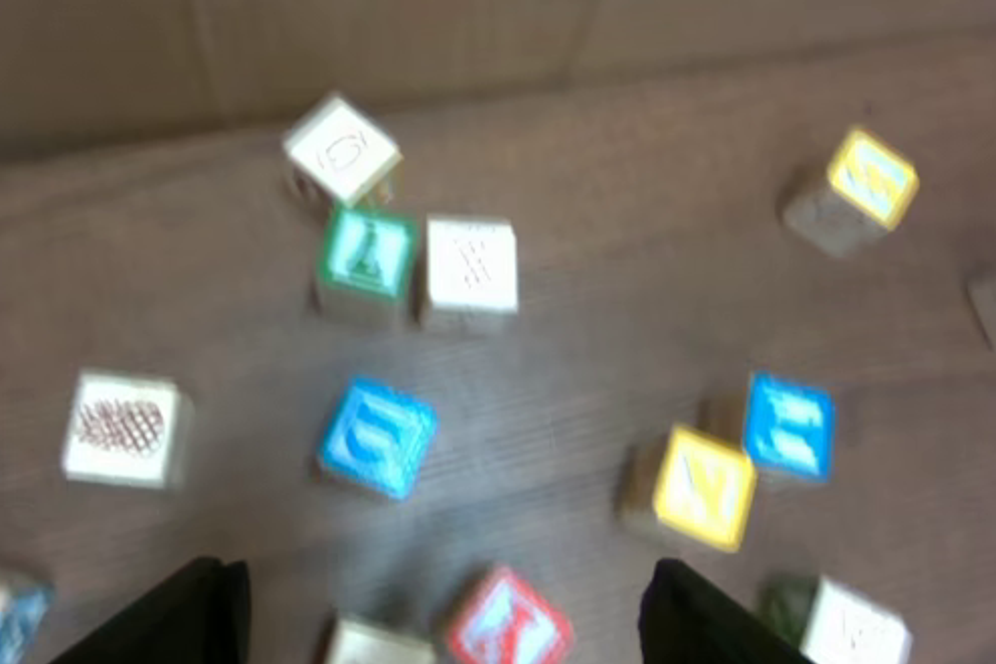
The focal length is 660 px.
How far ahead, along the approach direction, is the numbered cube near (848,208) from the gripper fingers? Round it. 18 cm
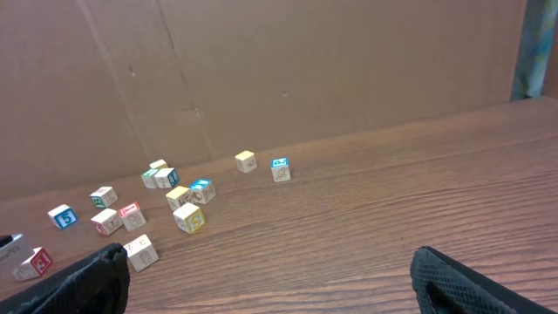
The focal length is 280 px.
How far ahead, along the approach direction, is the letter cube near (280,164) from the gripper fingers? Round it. 36 cm
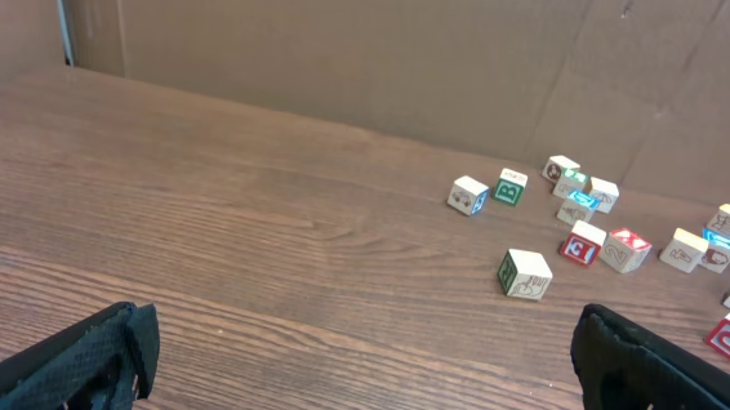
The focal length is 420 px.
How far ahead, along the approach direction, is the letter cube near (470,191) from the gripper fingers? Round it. 33 cm
